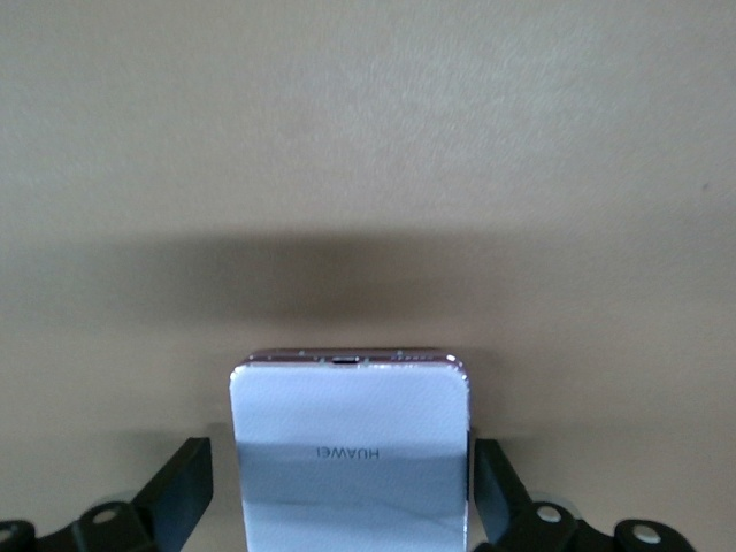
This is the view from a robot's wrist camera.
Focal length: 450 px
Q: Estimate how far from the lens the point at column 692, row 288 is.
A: 0.138 m
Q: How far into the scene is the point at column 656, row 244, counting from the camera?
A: 0.136 m
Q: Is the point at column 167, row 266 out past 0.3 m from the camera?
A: No
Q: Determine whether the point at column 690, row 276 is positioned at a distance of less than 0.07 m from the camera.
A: No
